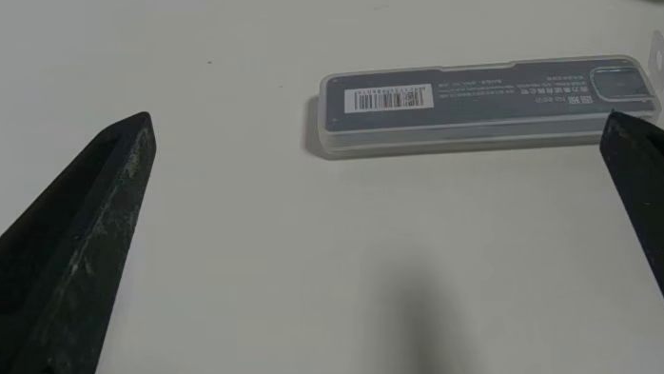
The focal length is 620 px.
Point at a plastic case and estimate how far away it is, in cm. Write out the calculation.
Pixel: (524, 104)
Endpoints: (318, 117), (655, 95)
Size in the image = √((655 − 318)² + (117 − 95)²) = 338 px
True size ≈ 12.3 cm
Distance from the camera = focal length × true size / size in the image = 620 × 12.3 / 338 = 22.6 cm
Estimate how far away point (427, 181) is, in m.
0.226
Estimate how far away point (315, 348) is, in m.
0.187
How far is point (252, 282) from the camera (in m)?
0.206
